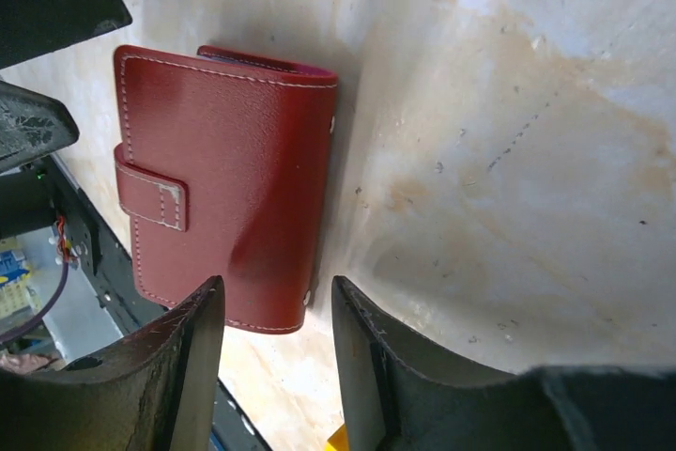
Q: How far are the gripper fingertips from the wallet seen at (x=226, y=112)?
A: roughly 6.3 cm
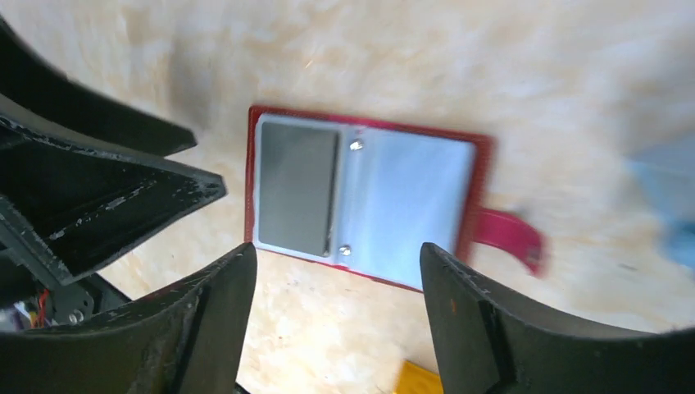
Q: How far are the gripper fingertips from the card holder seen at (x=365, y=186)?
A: roughly 7.8 cm
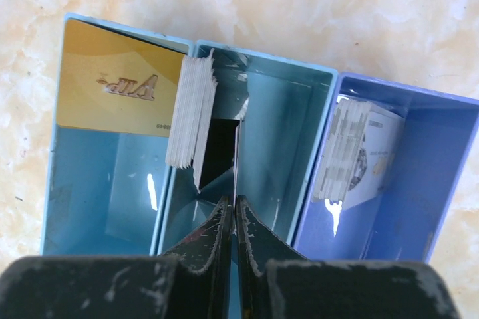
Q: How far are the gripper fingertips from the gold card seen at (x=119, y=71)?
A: roughly 9.8 cm
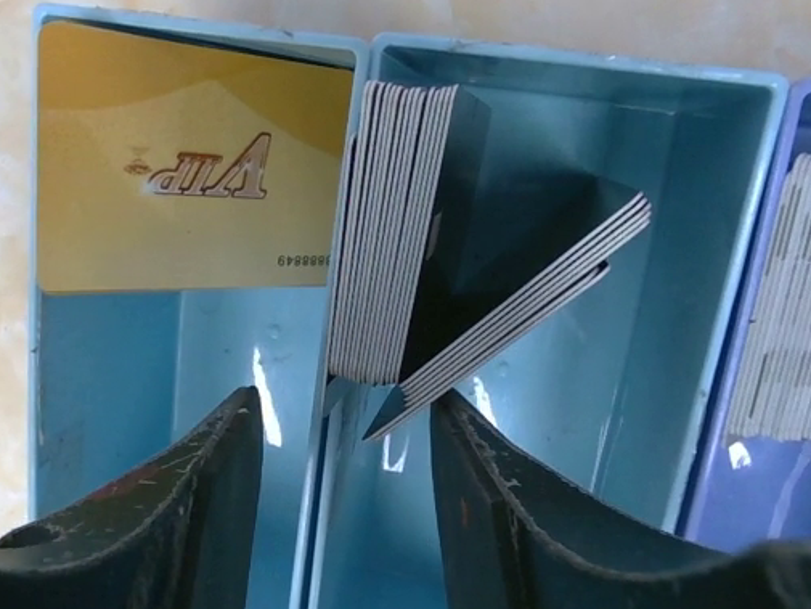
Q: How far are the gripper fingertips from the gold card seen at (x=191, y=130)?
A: roughly 6.8 cm
